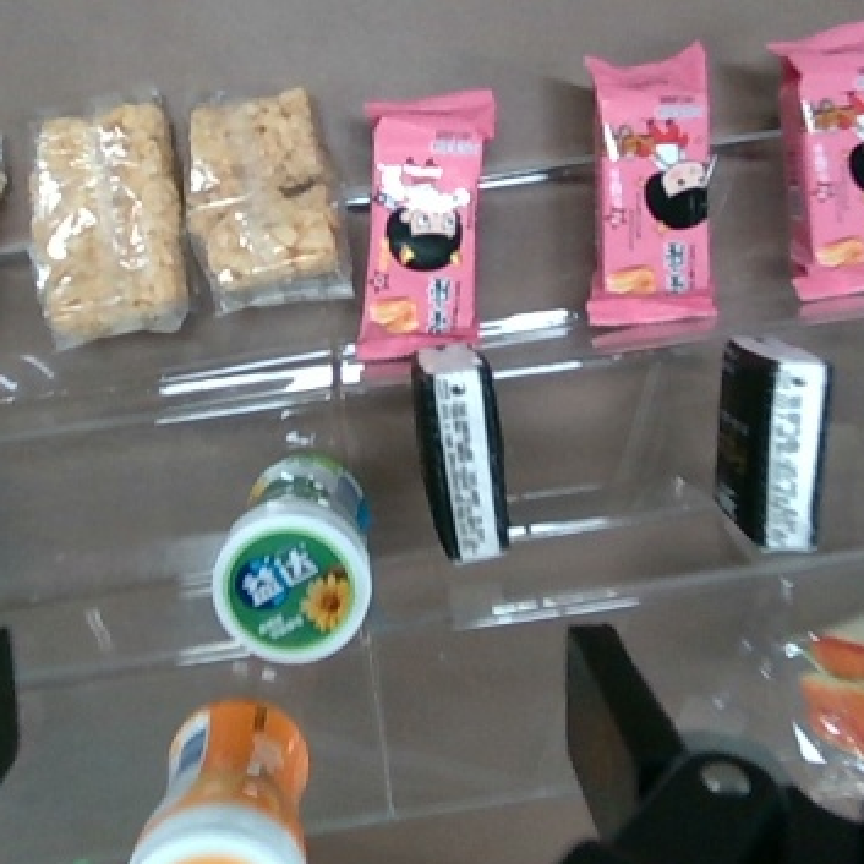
(1) Along the tool's pointing axis, how far past the tip is the orange-lidded bottle at x=221, y=828?
Solution: Something like 10.4 cm.
(2) right shift needed to reach the orange-lidded bottle at x=221, y=828? Write 1 for yes and 0 for no.
Solution: 0
